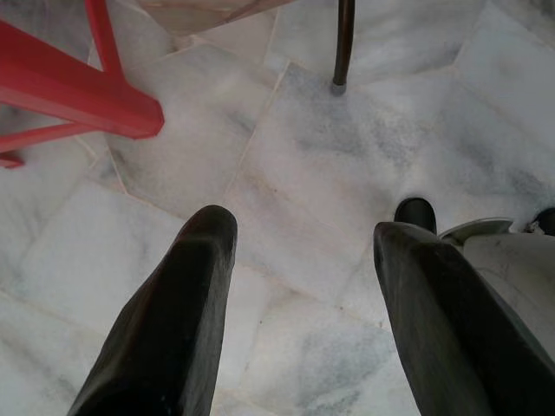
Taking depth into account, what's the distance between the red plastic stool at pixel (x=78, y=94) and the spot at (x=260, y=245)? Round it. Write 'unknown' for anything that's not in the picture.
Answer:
0.37 metres.
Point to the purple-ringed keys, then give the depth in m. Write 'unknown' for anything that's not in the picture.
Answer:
unknown
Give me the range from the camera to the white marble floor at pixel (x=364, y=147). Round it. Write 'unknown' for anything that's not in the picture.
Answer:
0.62 metres.
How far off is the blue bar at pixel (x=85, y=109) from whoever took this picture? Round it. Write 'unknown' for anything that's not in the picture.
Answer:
unknown
